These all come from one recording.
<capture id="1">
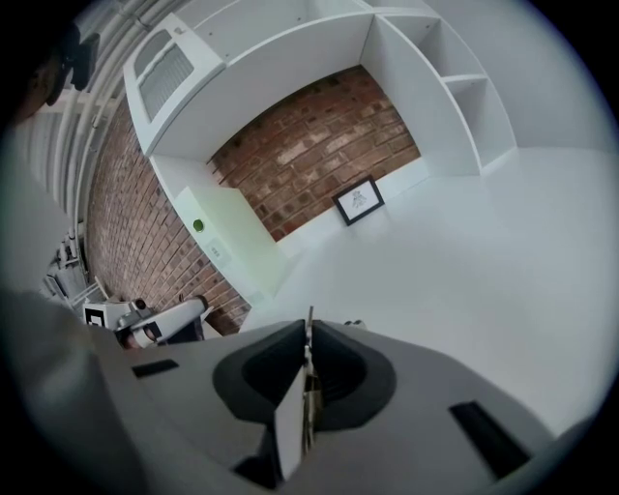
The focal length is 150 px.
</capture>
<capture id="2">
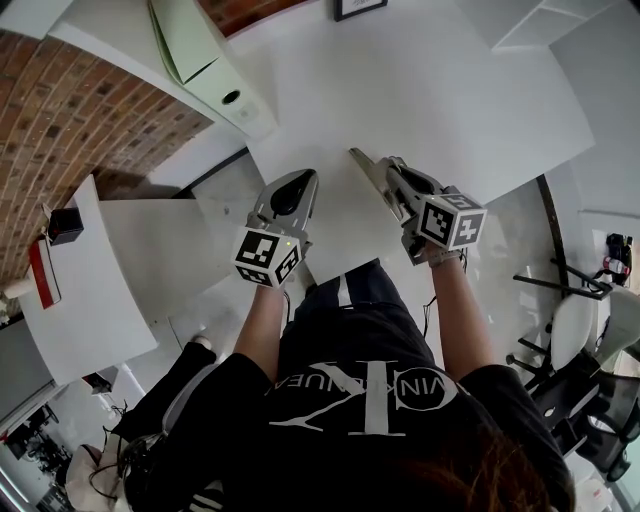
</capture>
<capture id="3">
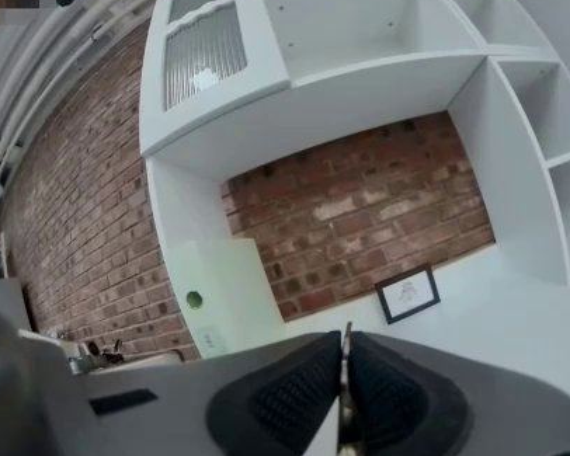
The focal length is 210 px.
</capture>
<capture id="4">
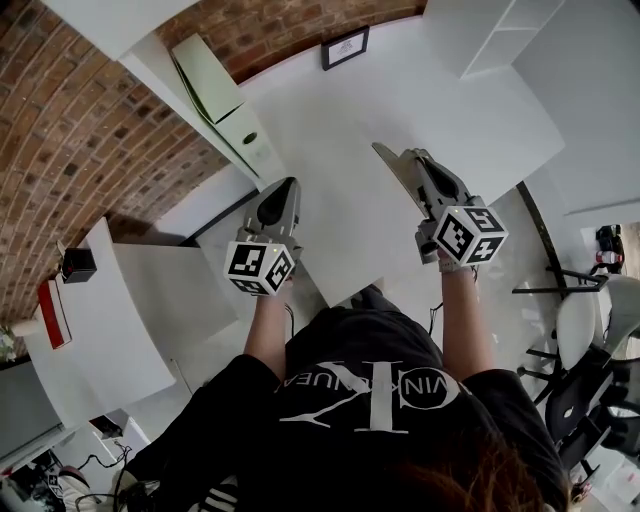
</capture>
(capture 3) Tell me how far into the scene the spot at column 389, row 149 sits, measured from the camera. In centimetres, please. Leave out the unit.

55.6

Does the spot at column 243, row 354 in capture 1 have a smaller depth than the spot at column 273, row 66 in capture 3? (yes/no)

yes

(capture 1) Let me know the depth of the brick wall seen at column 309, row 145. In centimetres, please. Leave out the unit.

48.4

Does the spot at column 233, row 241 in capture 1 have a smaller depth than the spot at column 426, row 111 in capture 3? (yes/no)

yes

